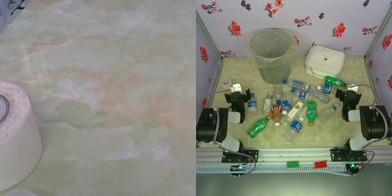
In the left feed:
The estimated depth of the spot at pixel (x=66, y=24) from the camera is 37.6 cm.
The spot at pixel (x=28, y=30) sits 37.4 cm from the camera.
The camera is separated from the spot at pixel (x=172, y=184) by 20.9 cm.
